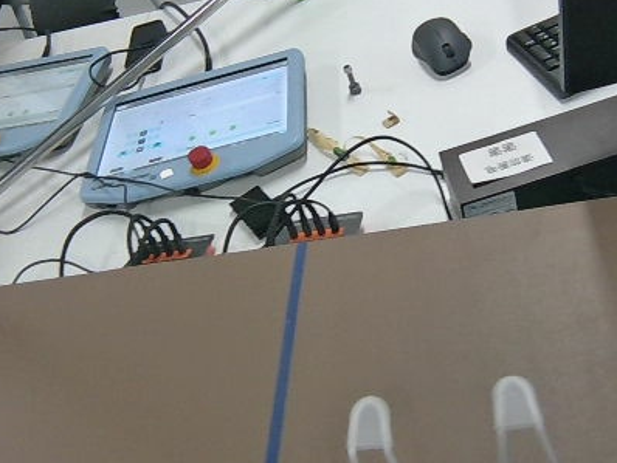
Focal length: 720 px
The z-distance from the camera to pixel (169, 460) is 54.1 centimetres.
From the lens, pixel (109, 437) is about 57.2 centimetres away.
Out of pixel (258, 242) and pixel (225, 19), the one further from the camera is pixel (225, 19).
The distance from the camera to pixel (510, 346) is 50.9 centimetres.
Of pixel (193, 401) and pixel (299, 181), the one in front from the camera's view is pixel (193, 401).
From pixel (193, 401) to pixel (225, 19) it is 77.2 centimetres.
